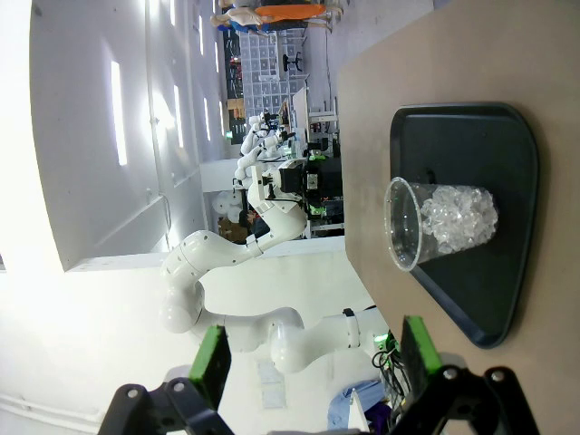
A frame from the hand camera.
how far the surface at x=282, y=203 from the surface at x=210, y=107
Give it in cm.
635.5 cm

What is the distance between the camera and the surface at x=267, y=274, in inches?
75.0 in

